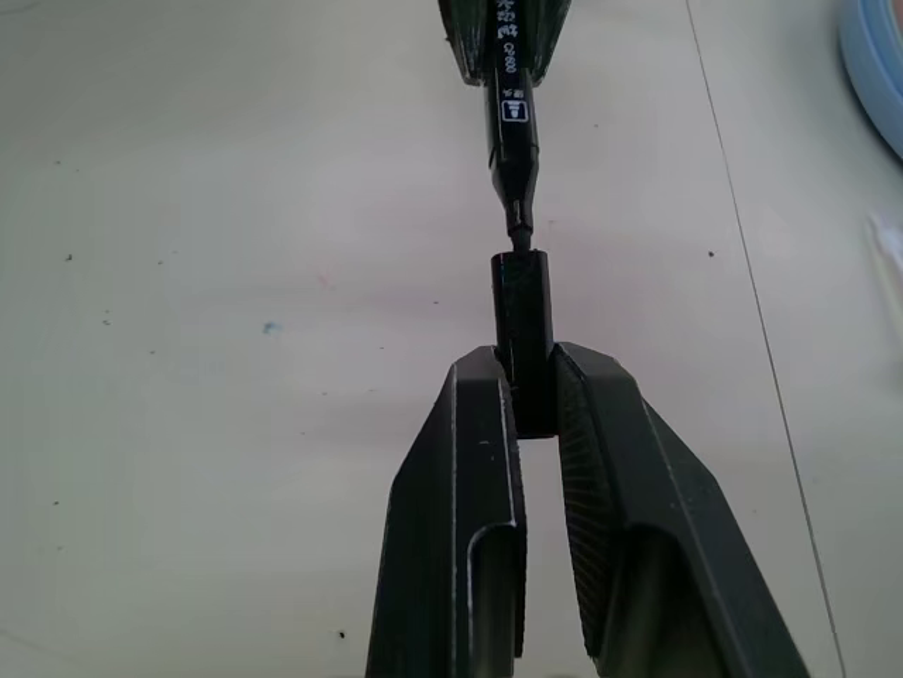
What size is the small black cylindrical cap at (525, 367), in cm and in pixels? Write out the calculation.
Physical size ≈ 3.4 cm
Edges: (519, 252), (530, 437)
Size in pixels = √((530 − 519)² + (437 − 252)²) = 185 px
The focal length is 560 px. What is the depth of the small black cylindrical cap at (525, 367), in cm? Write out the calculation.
Distance from the camera = focal length × physical size ÷ size in pixels = 560 × 3.4 ÷ 185 = 10.3 cm
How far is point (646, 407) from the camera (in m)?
0.07
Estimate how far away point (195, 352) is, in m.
0.16
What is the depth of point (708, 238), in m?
0.26
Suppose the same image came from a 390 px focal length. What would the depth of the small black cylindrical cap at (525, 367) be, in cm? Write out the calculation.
Distance from the camera = focal length × physical size ÷ size in pixels = 390 × 3.4 ÷ 185 = 7.2 cm
